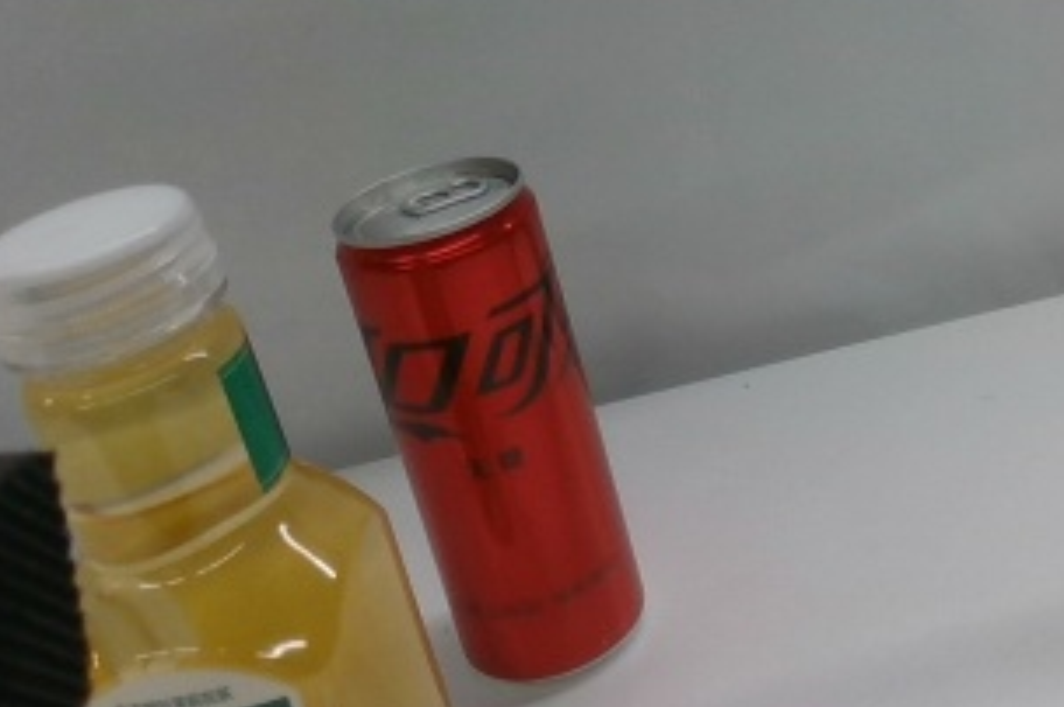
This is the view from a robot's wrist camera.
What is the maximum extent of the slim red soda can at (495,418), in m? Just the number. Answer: 0.153
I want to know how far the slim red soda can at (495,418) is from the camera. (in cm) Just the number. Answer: 43.0
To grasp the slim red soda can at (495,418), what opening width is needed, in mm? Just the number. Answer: 56
